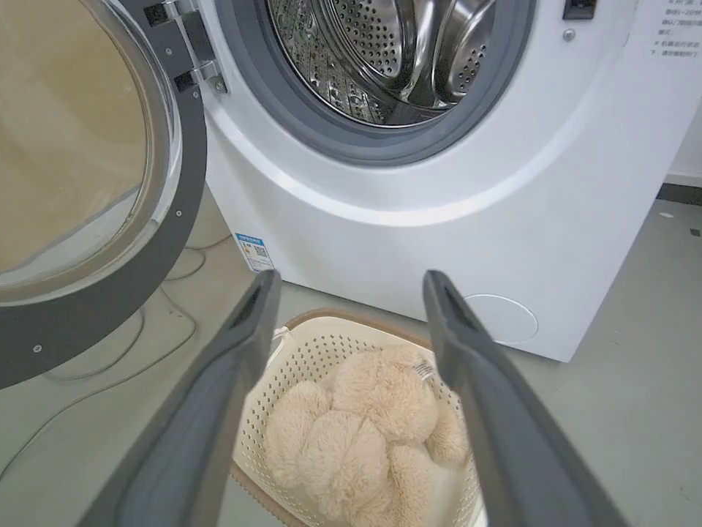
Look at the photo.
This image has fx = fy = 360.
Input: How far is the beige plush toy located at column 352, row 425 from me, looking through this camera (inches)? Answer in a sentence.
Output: Looking through the camera, the beige plush toy located at column 352, row 425 is about 16.6 inches away.
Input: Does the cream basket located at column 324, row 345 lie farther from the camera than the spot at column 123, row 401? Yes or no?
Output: No
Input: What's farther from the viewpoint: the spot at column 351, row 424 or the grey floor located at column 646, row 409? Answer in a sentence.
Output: In terms of distance to the camera, between the spot at column 351, row 424 and the grey floor located at column 646, row 409 the larger belongs to the grey floor located at column 646, row 409.
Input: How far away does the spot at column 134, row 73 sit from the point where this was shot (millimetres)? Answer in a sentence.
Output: The distance from the camera to the spot at column 134, row 73 is 380 millimetres.
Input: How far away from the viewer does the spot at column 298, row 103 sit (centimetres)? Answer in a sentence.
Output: The spot at column 298, row 103 has a depth from the camera of 48.1 centimetres.
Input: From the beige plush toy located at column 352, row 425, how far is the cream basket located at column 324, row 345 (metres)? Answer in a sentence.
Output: The 3D distance between the beige plush toy located at column 352, row 425 and the cream basket located at column 324, row 345 comes to 0.143 metres.
